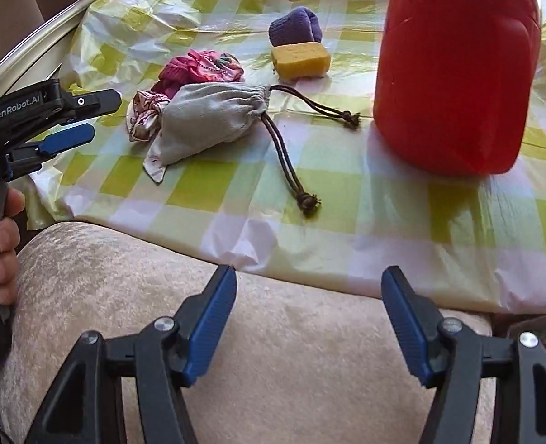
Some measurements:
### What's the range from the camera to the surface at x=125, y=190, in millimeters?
Its depth is about 264 mm.

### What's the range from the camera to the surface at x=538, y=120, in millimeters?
Its depth is about 203 mm.

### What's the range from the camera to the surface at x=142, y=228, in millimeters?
Its depth is about 230 mm.

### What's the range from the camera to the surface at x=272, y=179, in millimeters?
Its depth is about 229 mm.

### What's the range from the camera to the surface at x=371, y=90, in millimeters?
Its depth is about 270 mm.

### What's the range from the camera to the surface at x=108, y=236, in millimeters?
Its depth is about 202 mm.

